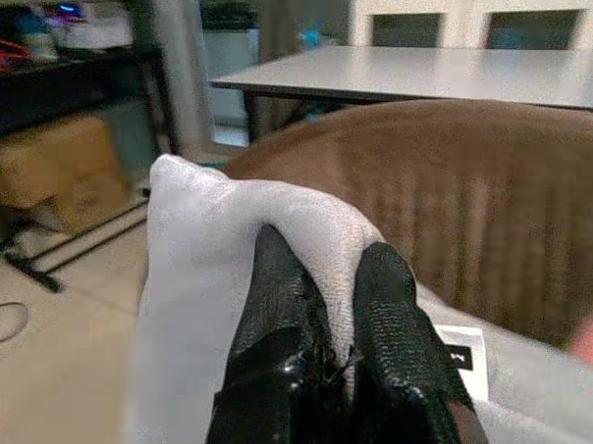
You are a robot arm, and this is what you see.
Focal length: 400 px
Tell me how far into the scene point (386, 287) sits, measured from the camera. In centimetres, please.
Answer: about 6.5 cm
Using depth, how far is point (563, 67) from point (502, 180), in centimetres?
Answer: about 53.4 cm
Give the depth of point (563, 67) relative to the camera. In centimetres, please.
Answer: about 89.7 cm
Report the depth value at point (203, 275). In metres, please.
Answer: about 0.122 m
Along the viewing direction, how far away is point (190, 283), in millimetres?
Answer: about 126 mm
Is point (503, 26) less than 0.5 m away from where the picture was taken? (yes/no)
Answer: no
